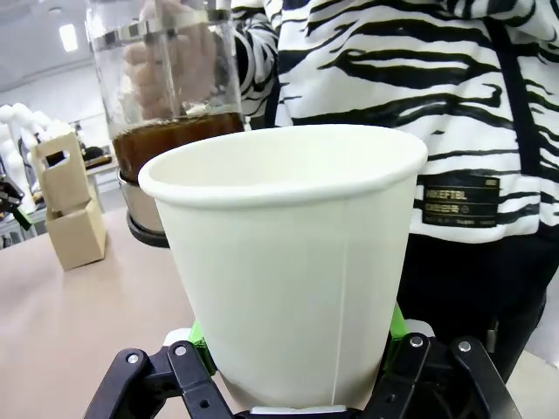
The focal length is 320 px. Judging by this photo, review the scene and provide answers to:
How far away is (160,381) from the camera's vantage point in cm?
9.3

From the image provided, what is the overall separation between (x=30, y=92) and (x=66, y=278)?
21.059 feet

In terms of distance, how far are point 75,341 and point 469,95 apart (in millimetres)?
452

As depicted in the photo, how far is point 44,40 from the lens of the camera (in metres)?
2.867

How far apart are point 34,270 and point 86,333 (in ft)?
1.025

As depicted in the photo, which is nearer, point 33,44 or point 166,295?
point 166,295

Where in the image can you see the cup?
[288,263]

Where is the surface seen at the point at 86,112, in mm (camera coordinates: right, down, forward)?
(-3710, -2010, 5097)

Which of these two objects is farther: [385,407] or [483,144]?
[483,144]

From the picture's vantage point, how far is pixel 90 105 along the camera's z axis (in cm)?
510.3

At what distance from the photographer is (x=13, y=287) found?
414 millimetres

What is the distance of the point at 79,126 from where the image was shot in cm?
499.5

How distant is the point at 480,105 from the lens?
0.202 meters

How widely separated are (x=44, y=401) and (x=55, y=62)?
6038 mm

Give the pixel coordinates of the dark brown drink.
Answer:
(175,140)

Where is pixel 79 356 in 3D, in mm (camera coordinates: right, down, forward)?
(-209, 146, 262)

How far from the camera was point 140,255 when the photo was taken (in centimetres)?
48.7

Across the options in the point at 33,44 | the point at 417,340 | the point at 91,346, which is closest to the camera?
the point at 417,340

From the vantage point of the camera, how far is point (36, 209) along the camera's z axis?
5.374 ft
